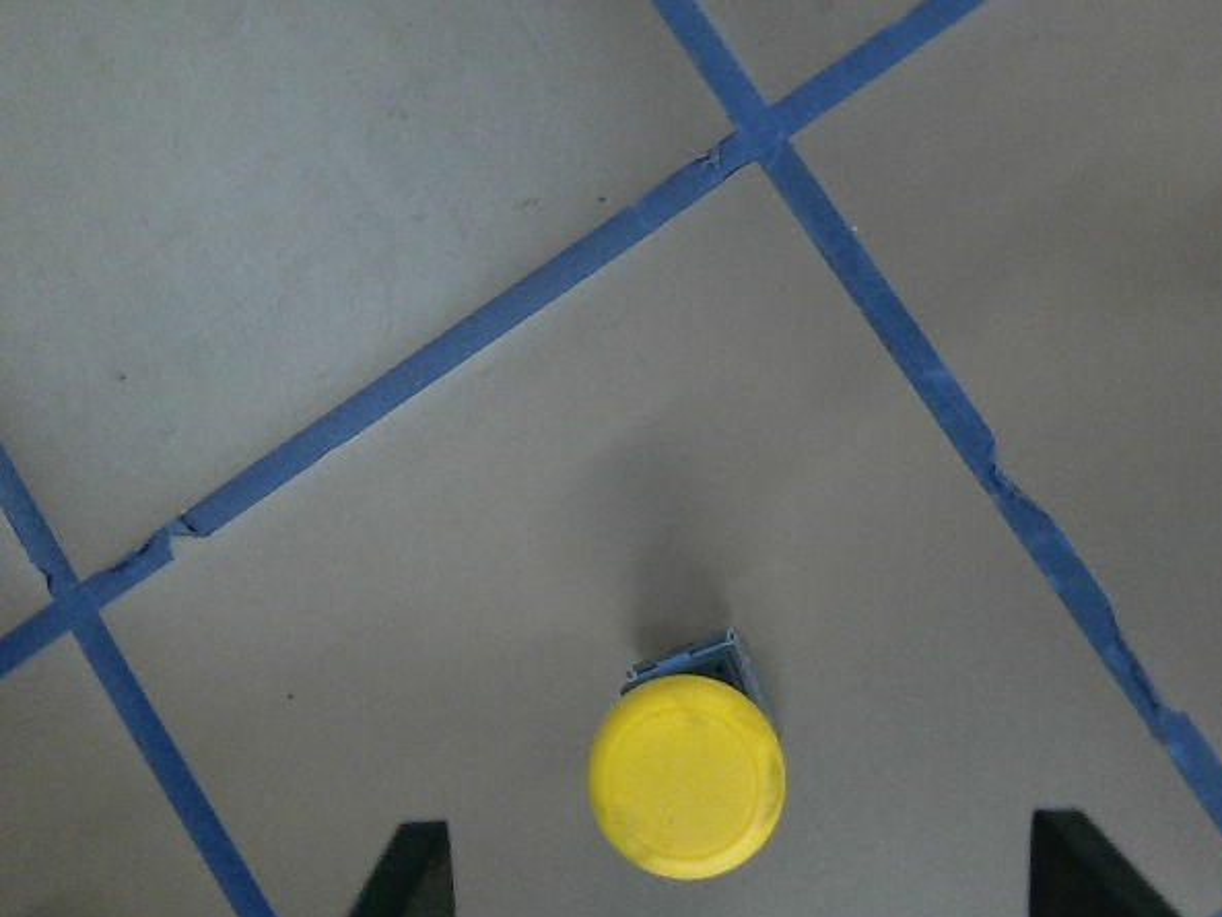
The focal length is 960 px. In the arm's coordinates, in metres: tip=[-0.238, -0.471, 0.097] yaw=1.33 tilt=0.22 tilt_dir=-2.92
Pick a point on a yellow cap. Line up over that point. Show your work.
Yellow cap: pixel (689, 777)
Where the gripper would land: (740, 799)
Offset right in the picture ≈ -0.010 m
Offset up in the picture ≈ 0.005 m
Picture right, in the arm's axes = (cos(yaw), sin(yaw)) = (cos(1.33), sin(1.33)) = (0.238, 0.971)
Picture up, in the arm's axes = (-sin(yaw), cos(yaw)) = (-0.971, 0.238)
Move = offset right × picture right + offset up × picture up = -0.010 × (0.238, 0.971) + 0.005 × (-0.971, 0.238) = (-0.007, -0.009) m
Goal = tip + move = (-0.238, -0.471) + (-0.007, -0.009) = (-0.245, -0.480) m
Distance to move = √((-0.007)² + (-0.009)²) = 0.011 m
Already lined up (within 0.02 m)? 0.011 < 0.02, so yes
